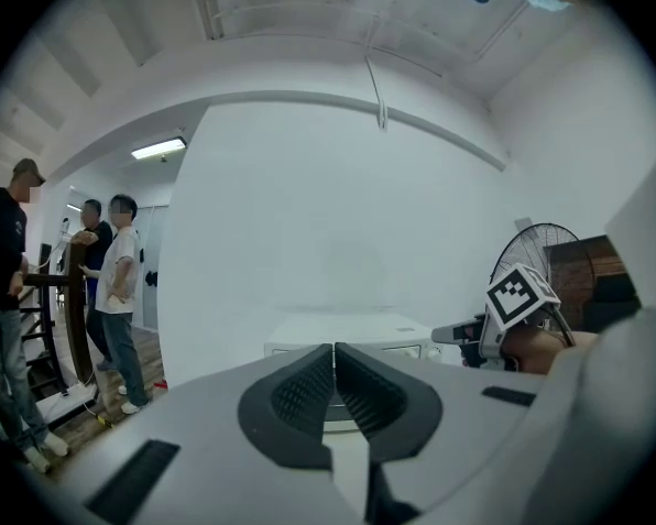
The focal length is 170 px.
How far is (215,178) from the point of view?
0.60 metres

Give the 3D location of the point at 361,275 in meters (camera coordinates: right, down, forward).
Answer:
(0.133, 0.053, 0.650)

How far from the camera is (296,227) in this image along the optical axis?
62.9cm

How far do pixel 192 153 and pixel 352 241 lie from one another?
0.89m

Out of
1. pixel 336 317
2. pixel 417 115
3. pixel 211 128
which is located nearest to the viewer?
pixel 336 317

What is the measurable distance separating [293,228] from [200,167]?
543 mm

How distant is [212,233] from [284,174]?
15.06 inches

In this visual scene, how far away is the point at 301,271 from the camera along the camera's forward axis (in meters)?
0.62

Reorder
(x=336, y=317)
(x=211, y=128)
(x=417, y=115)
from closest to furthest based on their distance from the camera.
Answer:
1. (x=336, y=317)
2. (x=211, y=128)
3. (x=417, y=115)

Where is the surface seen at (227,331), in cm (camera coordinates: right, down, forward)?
(-39.1, 27.1, 56.4)

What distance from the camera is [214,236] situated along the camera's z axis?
58.3 cm

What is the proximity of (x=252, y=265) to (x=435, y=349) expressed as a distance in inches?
24.97

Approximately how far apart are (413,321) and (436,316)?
0.35 m

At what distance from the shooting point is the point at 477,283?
2.413 ft

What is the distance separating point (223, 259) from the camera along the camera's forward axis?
583 millimetres

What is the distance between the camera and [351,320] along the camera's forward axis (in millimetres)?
508

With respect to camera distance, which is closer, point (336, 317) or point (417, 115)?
point (336, 317)

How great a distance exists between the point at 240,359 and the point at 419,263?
85.6cm

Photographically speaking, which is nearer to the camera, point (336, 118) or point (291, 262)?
point (291, 262)

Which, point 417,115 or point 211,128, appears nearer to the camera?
point 211,128

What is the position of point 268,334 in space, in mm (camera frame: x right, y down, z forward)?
(-228, 273, 586)

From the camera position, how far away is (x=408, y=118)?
0.74 m

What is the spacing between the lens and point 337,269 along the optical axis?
25.15 inches
